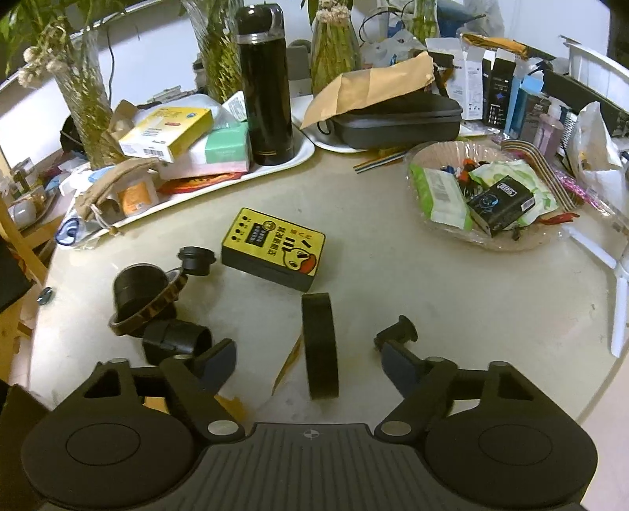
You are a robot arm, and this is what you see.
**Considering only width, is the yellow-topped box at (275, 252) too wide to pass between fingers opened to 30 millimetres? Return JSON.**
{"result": true}

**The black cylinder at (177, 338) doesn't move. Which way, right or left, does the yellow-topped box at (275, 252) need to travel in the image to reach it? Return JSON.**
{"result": "left"}

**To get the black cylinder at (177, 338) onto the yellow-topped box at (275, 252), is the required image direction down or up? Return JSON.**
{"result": "up"}

